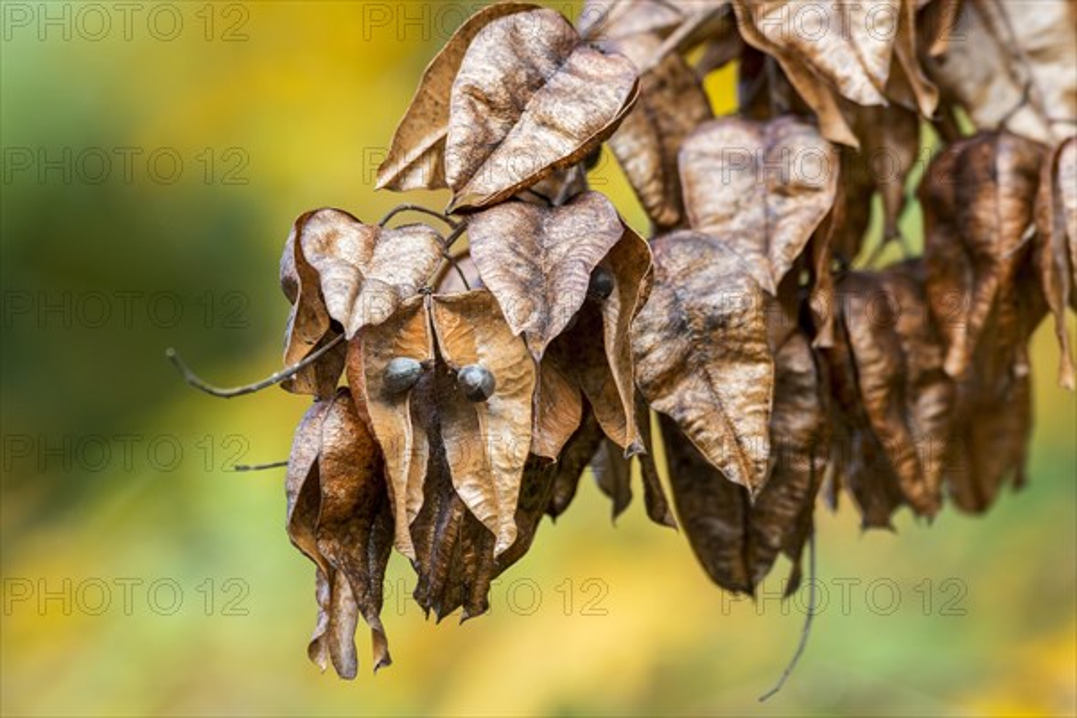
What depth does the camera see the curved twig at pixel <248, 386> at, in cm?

33.8 centimeters

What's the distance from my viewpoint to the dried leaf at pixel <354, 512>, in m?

0.350 meters

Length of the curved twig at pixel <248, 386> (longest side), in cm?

2.5 centimeters

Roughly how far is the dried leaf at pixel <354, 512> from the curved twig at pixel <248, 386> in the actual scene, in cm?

2.9 centimeters

